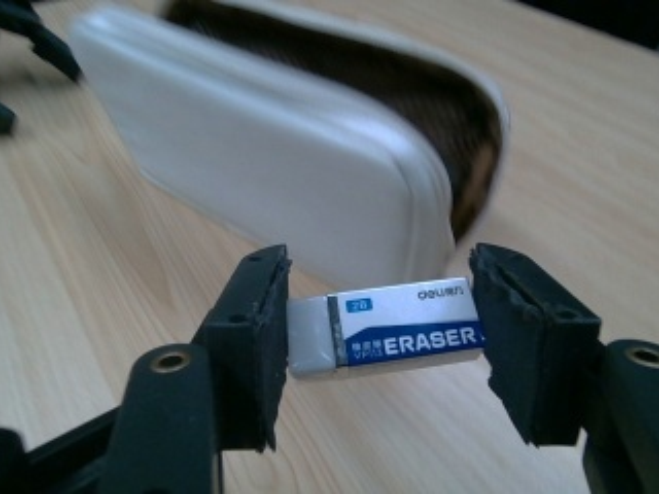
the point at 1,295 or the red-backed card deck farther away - no red-backed card deck in this image
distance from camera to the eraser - 8.3 cm
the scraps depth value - not in the image
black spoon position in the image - not in frame
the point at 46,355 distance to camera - 20.8 cm
